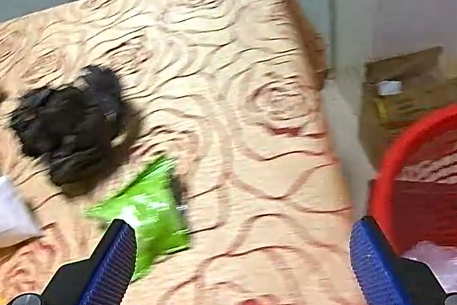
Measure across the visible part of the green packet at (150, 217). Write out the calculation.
Physical span: about 4.6 cm
Edge pixels: (127, 184), (174, 251)
Apparent span = sqrt((174 - 127)^2 + (251 - 184)^2) = 82 px
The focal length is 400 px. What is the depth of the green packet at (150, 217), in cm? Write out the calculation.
Distance = focal length * physical span / apparent span = 400 * 4.6 / 82 = 22.4 cm
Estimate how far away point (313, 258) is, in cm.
19.7
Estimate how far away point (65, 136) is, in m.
0.230
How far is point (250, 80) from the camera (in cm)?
31.6
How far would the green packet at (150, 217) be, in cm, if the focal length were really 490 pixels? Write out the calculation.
Distance = focal length * physical span / apparent span = 490 * 4.6 / 82 = 27.5 cm
